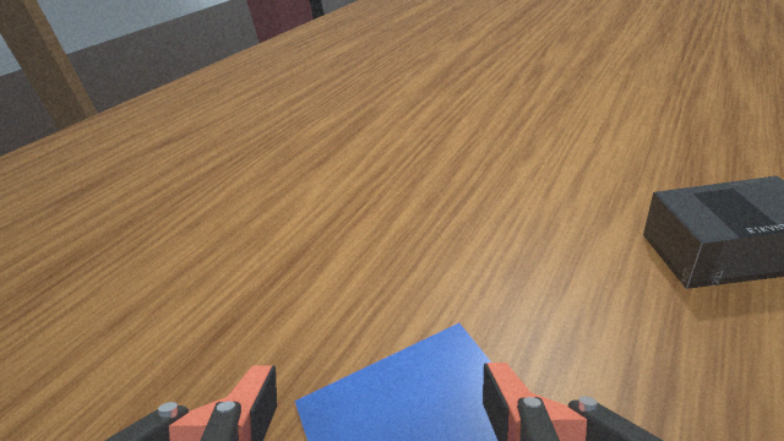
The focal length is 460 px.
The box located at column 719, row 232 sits 165 mm from the gripper's fingertips.
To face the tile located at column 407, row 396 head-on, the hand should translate 11 mm right and 23 mm down.
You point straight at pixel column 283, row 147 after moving 84 mm left and 80 mm up.
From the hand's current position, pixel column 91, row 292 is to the left.
